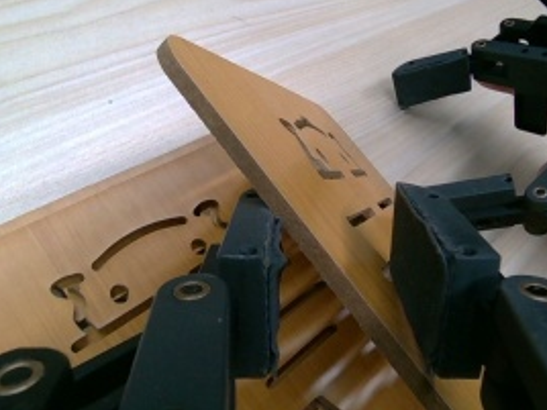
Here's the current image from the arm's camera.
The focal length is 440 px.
Q1. What is the distance between the camera and the point at (107, 268)?
A1. Roughly 14.8cm

Q2. How far is it from the point at (480, 31) over to the point at (239, 7)?
A2. Roughly 20.0cm

Q3. depth from camera for the point at (480, 31)
A3. Roughly 33.1cm

